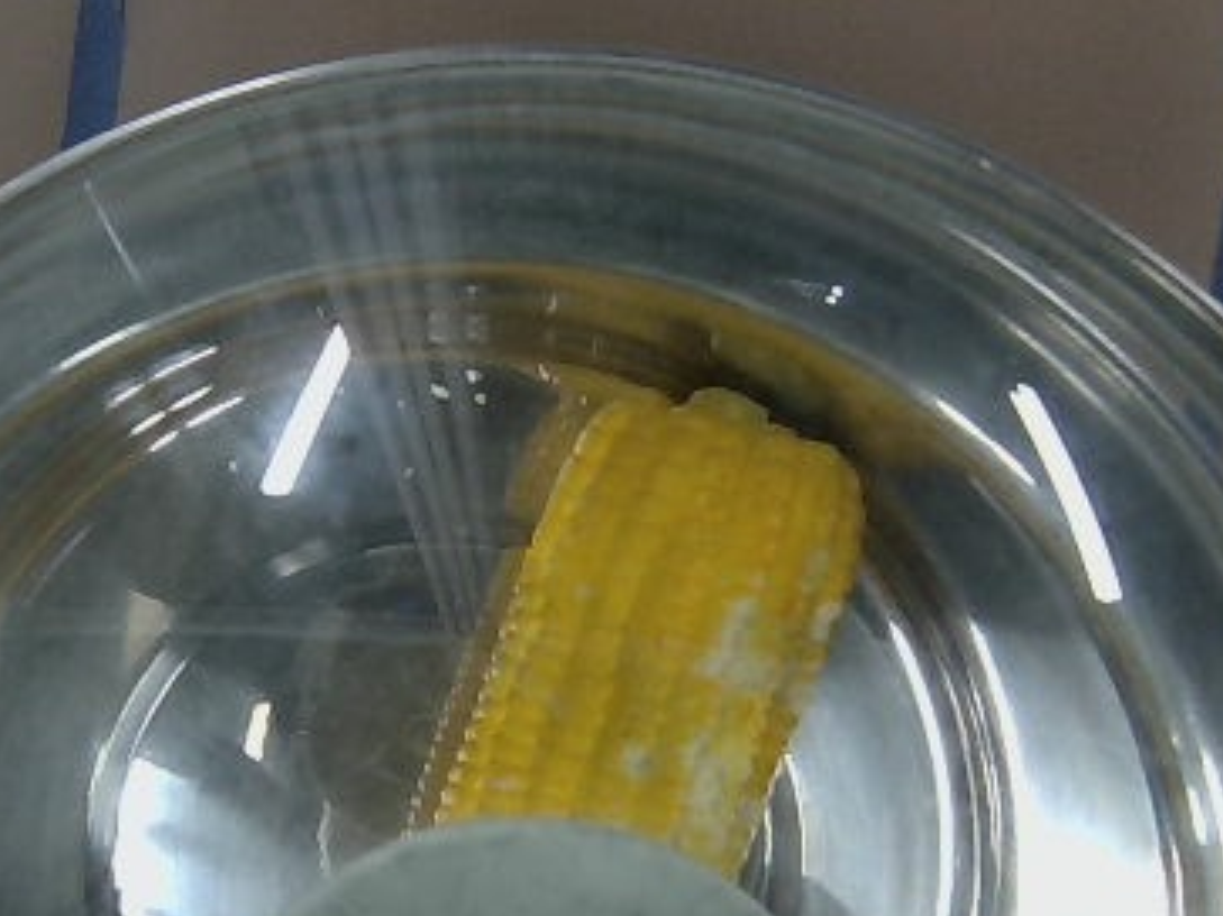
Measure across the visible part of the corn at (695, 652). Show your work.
Real size ≈ 5.2 cm
Edge pixels: (509, 579), (810, 697)
Apparent size = √((810 - 509)² + (697 - 579)²) = 323 px
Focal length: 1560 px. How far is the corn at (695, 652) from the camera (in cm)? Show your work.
Depth = focal length · real size / apparent size = 1560 · 5.2 / 323 = 25.1 cm
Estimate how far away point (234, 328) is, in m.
0.217
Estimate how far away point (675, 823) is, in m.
0.242
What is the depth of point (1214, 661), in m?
0.212
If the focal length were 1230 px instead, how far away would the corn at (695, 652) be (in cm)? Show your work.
Depth = focal length · real size / apparent size = 1230 · 5.2 / 323 = 19.8 cm
